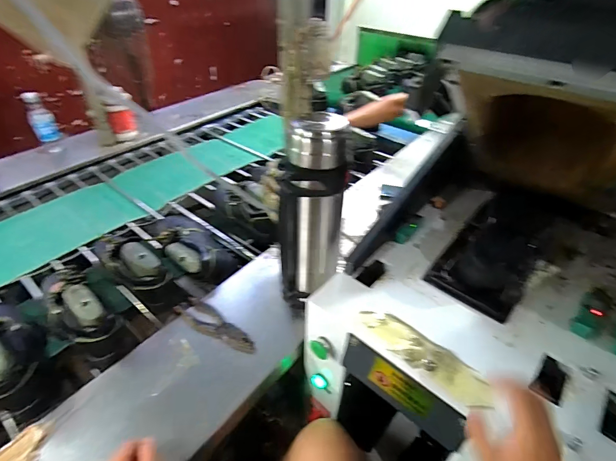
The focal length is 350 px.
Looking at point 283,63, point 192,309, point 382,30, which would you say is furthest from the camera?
point 382,30

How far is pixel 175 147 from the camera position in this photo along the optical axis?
5.078 feet

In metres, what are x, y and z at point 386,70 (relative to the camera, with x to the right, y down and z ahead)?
(0.444, -0.902, 1.946)

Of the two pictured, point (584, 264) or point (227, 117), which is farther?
point (227, 117)

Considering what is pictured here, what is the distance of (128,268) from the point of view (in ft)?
2.469

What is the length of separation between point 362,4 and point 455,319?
94.14 inches

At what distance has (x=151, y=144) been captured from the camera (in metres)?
1.529

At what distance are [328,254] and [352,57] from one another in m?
2.206

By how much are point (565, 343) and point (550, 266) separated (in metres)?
0.178

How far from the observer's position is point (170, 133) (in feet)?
5.284

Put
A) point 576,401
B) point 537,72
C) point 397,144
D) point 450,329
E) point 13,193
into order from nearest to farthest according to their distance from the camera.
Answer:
point 537,72 < point 576,401 < point 450,329 < point 13,193 < point 397,144

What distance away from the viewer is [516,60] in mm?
404

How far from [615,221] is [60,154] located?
1.819m

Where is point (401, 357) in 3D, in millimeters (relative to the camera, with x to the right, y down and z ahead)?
(139, 189, 514)

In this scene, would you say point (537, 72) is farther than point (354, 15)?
No

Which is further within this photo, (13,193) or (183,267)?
(13,193)

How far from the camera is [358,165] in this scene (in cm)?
137.3

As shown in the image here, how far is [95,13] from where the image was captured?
33.7 cm

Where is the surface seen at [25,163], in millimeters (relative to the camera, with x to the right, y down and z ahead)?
(-1053, -251, 1290)

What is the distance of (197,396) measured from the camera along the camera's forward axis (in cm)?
61.9

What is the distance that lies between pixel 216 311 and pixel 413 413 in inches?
17.31

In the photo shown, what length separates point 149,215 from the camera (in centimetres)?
109.2

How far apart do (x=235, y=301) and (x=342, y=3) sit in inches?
93.65
